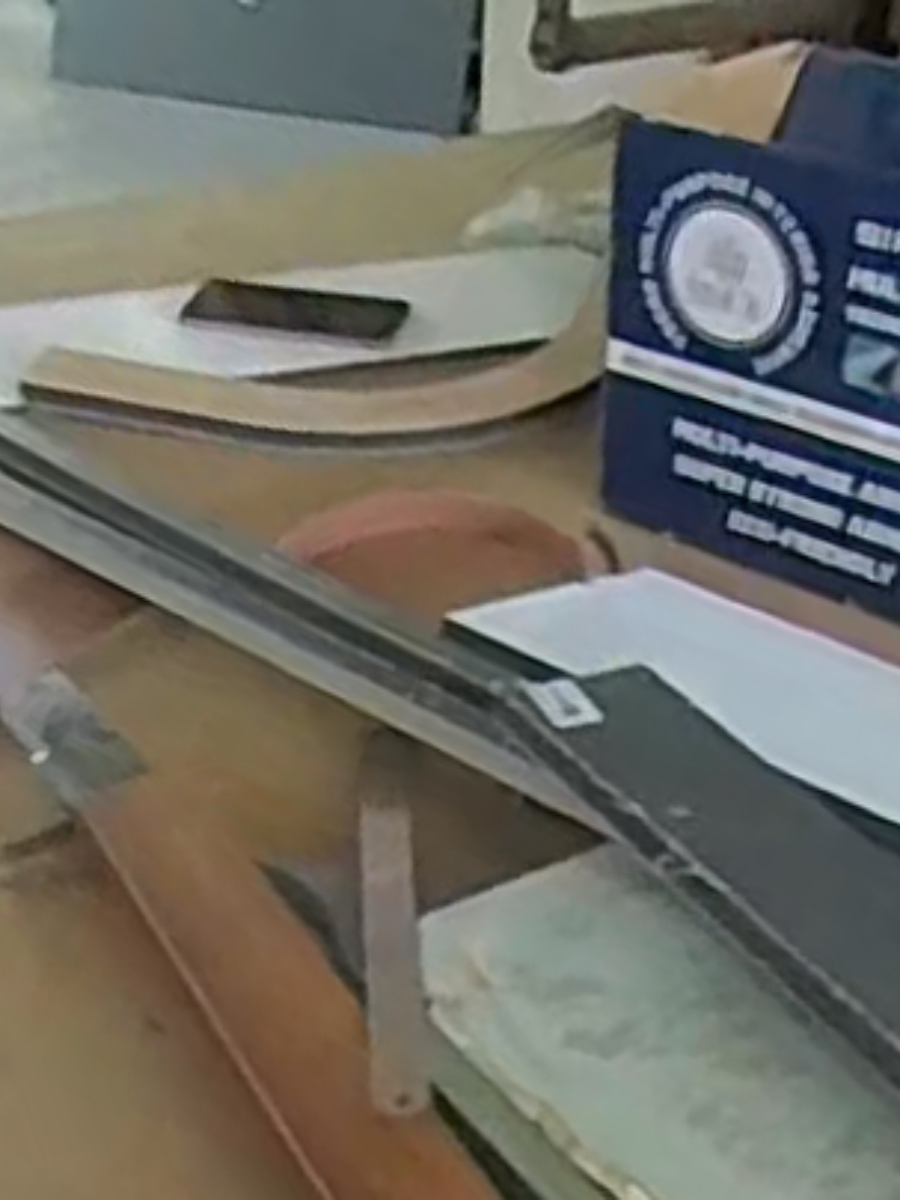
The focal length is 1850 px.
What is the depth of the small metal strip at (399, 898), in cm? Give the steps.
Edges: (377, 728), (401, 1115)
True size ≈ 15.3 cm
Apparent size = sqrt((401 - 377)^2 + (1115 - 728)^2) = 388 px
Distance from the camera = focal length * true size / apparent size = 1850 * 15.3 / 388 = 73.0 cm
